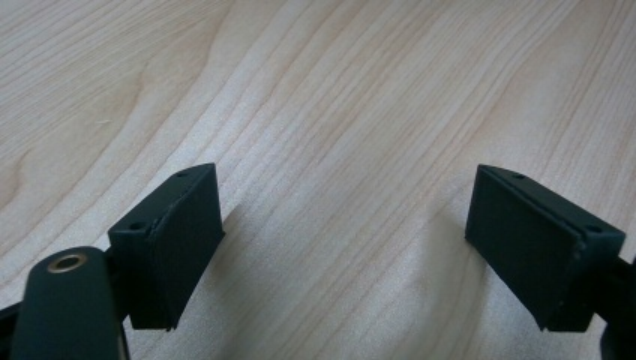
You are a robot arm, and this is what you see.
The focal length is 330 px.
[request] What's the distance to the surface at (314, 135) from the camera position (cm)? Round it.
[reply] 12
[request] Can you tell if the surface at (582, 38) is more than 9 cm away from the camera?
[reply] Yes
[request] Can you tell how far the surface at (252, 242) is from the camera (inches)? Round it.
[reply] 4
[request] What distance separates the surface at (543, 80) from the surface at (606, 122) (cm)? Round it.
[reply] 3
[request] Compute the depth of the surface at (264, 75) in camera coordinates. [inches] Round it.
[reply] 5
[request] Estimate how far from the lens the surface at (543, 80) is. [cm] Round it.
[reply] 13
